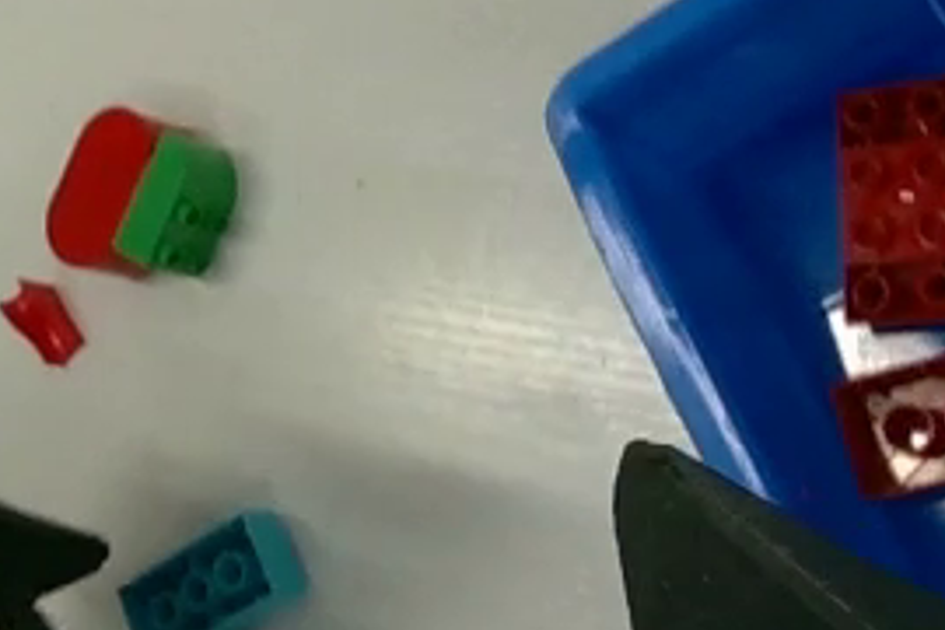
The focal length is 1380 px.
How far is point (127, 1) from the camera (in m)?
0.559
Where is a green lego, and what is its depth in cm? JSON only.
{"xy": [183, 201], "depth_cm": 49.1}
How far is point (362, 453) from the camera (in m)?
0.466
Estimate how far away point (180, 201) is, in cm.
49.0
